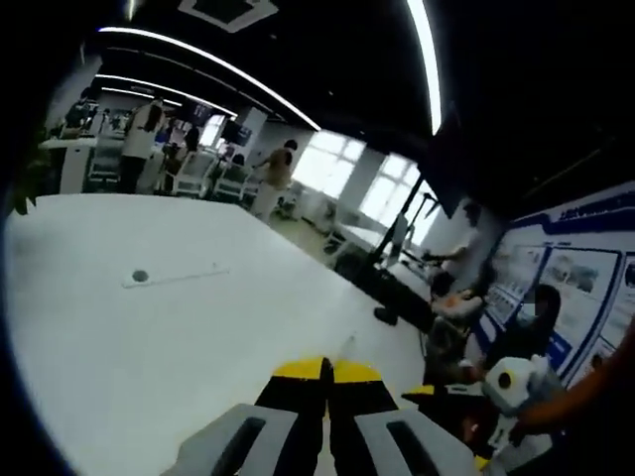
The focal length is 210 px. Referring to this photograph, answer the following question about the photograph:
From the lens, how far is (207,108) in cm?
208.7

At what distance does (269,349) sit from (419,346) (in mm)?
496

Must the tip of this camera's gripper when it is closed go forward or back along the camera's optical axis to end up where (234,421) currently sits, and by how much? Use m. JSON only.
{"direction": "back", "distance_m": 0.080}

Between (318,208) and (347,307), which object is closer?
(347,307)

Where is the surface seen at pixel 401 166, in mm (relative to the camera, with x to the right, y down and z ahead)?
(1605, -2021, 4109)

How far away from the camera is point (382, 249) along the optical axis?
39.58 inches

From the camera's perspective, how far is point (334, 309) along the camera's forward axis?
0.594 meters

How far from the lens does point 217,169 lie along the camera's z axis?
2665 millimetres

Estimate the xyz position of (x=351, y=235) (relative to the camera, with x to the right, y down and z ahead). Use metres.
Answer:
(0.243, -0.233, 2.169)

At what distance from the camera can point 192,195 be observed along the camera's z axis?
2103mm

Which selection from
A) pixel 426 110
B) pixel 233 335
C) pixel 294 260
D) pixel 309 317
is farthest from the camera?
pixel 426 110

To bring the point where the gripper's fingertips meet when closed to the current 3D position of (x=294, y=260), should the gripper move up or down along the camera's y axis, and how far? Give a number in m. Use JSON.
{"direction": "up", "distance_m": 0.042}

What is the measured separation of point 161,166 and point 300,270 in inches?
107.39

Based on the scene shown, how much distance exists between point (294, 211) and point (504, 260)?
4228mm

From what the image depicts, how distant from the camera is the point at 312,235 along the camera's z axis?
13.613 feet

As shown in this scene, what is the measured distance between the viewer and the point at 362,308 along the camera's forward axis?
2.236ft

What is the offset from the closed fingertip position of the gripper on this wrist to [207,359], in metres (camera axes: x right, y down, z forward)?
(-0.185, 0.107, 0.136)

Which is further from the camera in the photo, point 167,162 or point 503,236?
point 503,236

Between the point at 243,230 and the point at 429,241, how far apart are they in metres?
3.853

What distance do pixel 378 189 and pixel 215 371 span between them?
15.066 ft

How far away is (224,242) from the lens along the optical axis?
63.9 centimetres

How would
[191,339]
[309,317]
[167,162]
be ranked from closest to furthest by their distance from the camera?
1. [191,339]
2. [309,317]
3. [167,162]

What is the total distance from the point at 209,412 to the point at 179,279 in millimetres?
300

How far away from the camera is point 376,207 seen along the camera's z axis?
4.392m

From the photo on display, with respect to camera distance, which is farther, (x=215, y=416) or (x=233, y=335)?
(x=233, y=335)

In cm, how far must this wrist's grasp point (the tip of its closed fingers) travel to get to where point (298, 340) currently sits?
31.5

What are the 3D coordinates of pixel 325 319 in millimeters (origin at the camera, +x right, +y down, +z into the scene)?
(-6, 160, 527)
